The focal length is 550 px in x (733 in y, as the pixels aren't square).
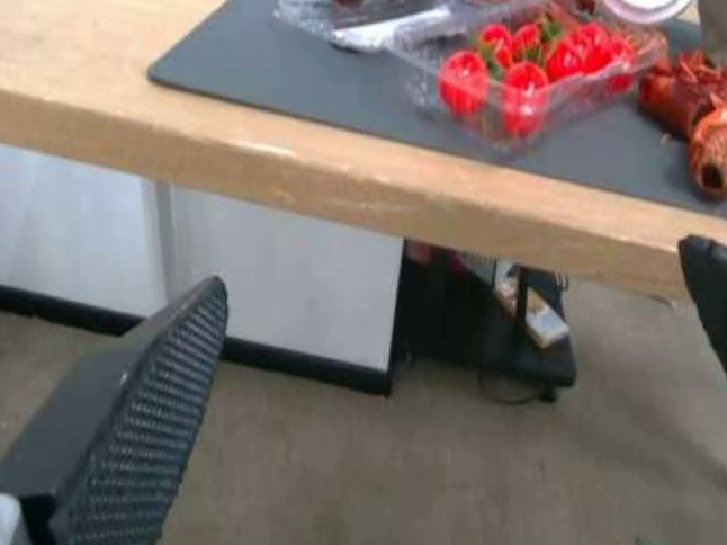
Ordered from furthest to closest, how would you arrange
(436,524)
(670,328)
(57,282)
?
1. (670,328)
2. (57,282)
3. (436,524)

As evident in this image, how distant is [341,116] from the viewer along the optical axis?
0.897 feet

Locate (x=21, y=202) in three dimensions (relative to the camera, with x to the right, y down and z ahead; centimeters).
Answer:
(-64.5, -10.1, 107.9)

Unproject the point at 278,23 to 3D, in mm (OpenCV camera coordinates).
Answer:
(-54, -123, 357)

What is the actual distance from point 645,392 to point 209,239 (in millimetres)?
1028

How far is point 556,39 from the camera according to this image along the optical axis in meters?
0.308

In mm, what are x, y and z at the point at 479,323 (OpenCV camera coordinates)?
(273, 90, 1243)

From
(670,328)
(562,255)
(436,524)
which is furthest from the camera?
(670,328)

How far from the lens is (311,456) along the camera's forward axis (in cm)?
104.5

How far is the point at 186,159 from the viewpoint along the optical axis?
247 millimetres

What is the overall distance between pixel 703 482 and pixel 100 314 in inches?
50.66

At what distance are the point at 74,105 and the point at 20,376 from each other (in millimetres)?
1014

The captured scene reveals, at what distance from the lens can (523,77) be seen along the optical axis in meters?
0.277

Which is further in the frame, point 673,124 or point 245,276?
point 245,276

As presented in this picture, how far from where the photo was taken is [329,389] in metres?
1.159

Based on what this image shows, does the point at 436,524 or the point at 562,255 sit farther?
the point at 436,524

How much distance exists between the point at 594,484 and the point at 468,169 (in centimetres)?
98.7

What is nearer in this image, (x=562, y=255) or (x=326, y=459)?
(x=562, y=255)

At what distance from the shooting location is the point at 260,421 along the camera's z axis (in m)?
1.083

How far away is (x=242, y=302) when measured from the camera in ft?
3.655

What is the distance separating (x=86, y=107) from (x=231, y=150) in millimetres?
66

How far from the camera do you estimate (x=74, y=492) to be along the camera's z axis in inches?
2.94

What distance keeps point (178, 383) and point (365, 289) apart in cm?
96.6
